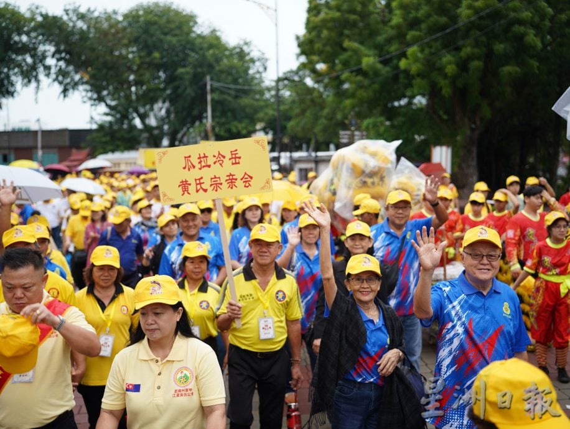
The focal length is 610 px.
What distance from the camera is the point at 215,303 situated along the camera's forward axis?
528 centimetres

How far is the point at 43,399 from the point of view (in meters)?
3.58

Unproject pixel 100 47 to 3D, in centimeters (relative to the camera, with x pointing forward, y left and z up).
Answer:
(4344, 1321, 1196)

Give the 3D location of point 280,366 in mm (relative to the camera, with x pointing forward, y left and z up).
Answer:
(5074, 34, -1273)

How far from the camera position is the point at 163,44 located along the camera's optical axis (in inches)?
1838

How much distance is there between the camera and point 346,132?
91.8 feet

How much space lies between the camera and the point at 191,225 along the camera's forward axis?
692 cm

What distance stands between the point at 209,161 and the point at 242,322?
53.5 inches

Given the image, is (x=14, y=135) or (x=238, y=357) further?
(x=14, y=135)

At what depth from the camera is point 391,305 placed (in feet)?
19.5

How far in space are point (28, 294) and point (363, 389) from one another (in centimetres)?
225

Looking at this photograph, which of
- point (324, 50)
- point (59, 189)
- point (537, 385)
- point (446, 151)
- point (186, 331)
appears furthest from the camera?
point (446, 151)

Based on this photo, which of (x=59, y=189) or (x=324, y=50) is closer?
(x=59, y=189)

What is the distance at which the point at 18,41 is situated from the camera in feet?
133

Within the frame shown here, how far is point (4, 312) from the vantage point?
11.7ft

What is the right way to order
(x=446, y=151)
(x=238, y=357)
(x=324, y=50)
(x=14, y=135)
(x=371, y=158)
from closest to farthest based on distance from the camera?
(x=238, y=357)
(x=371, y=158)
(x=324, y=50)
(x=446, y=151)
(x=14, y=135)

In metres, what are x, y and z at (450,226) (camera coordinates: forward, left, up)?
(10.45, -2.84, -0.21)

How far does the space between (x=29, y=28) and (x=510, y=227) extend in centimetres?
4050

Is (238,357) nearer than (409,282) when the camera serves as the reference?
Yes

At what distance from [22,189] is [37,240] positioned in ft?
4.94

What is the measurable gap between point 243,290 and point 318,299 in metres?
0.66

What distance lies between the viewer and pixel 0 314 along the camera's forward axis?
345 cm

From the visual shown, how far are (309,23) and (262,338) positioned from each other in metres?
22.1
